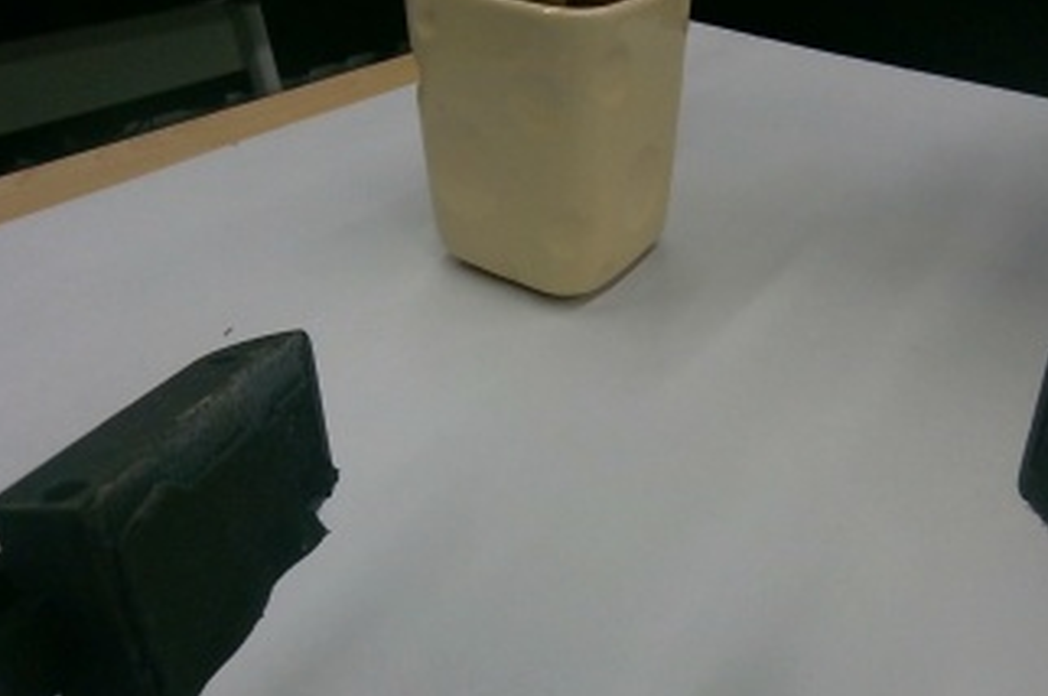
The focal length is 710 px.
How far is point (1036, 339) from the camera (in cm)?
28.6
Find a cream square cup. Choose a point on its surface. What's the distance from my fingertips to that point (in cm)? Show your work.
Where the fingertips would meet: pixel (689, 424), depth: about 11.2 cm
Cream square cup: pixel (551, 82), depth: about 22.6 cm
Forward = object depth - fingertip depth = 22.6 - 11.2 = 11.4 cm
Right of the fingertips: about -3.3 cm
Down from the fingertips: about -10.3 cm
Straight-line distance = sqrt(forward^2 + right^2 + down^2) = sqrt(11.4^2 + (-3.3)^2 + (-10.3)^2) = 15.7 cm
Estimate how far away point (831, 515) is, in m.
0.210
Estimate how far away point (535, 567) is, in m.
0.190
